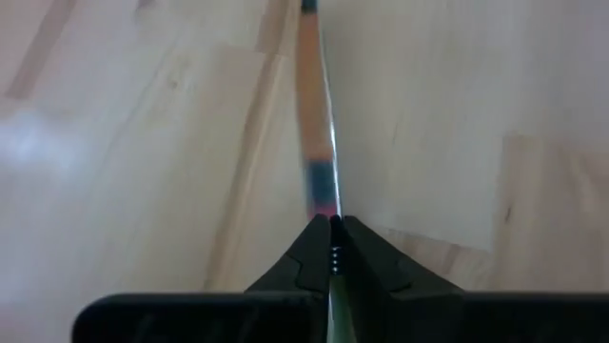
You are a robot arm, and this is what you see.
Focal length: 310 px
the spot at pixel (222,199) depth: 11.1 cm
the utensil at (318,124) camera range: 11.4 cm
range the utensil at (318,124) to the spot at pixel (427,246): 5.7 cm
deeper of the spot at pixel (75,41) and the spot at pixel (427,246): The spot at pixel (75,41)
the spot at pixel (191,51) distance from viewpoint: 12.4 cm
